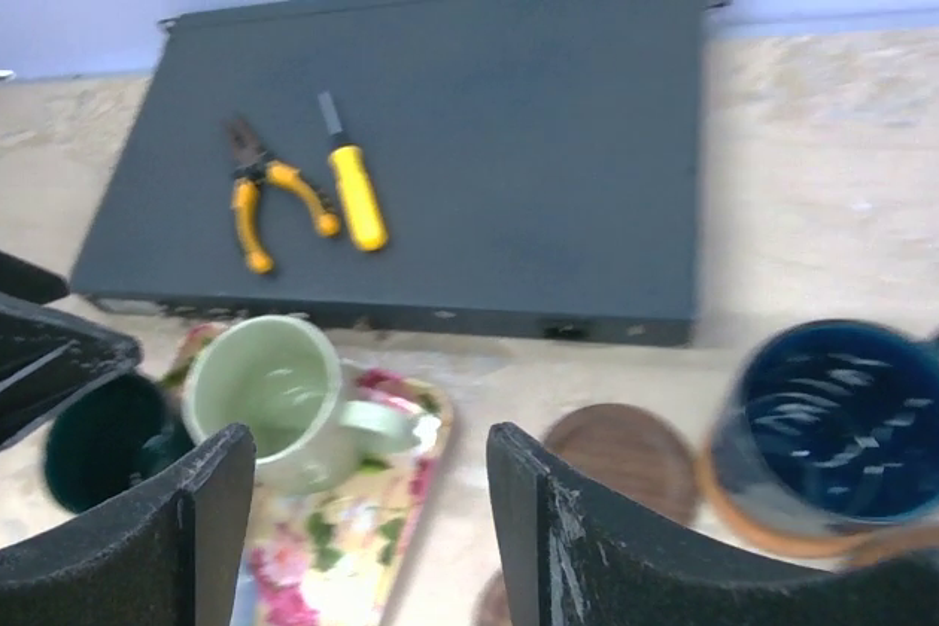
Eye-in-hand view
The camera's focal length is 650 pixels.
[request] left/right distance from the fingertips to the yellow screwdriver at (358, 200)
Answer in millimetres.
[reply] 11 mm left.
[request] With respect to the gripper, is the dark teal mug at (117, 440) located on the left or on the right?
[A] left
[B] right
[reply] A
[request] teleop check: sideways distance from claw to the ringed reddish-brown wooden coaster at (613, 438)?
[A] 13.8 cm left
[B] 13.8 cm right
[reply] B
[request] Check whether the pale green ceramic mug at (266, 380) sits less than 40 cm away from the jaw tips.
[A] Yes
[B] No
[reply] A
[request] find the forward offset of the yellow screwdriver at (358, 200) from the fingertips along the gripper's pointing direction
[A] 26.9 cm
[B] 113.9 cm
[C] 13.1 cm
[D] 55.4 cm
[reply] A
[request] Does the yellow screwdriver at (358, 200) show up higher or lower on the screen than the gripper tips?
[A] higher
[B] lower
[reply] A
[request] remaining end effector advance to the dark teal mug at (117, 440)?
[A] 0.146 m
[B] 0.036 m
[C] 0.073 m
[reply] A
